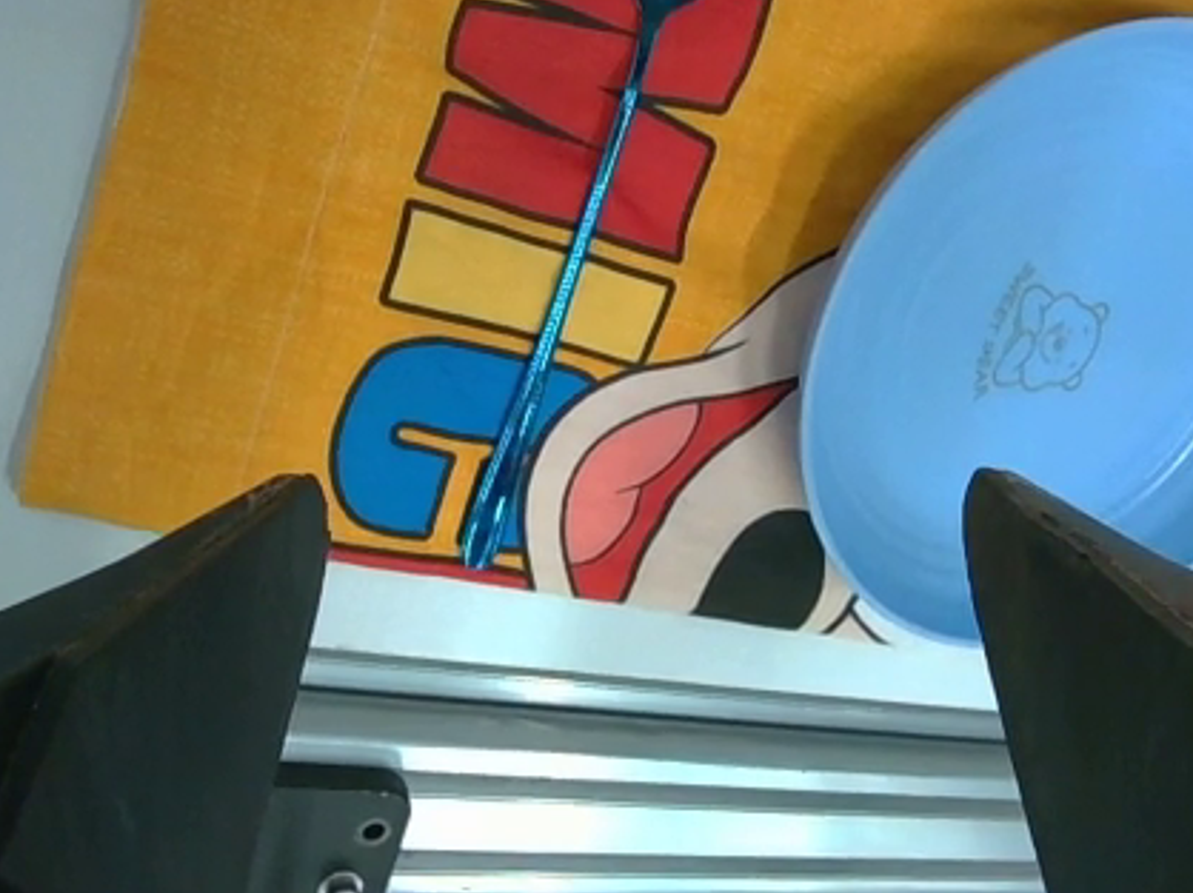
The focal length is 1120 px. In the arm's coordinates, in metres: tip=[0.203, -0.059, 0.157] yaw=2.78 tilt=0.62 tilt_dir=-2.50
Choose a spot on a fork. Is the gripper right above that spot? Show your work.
Fork: pixel (592, 192)
Going straight down, the gripper lands at: (441, 236)
Offset right in the image ≈ 0.039 m
Offset up in the image ≈ 0.008 m
Image right, in the arm's axes = (cos(yaw), sin(yaw)) = (cos(2.78), sin(2.78)) = (-0.935, 0.354)
Image up, in the arm's axes = (-sin(yaw), cos(yaw)) = (-0.354, -0.935)
Move = offset right × image right + offset up × image up = 0.039 × (-0.935, 0.354) + 0.008 × (-0.354, -0.935) = (-0.039, 0.006) m
Target = tip + move = (0.203, -0.059) + (-0.039, 0.006) = (0.164, -0.053) m
Distance to move = √((-0.039)² + 0.006²) = 0.039 m
Lined up (within 0.02 m)? 0.039 ≥ 0.02, so no
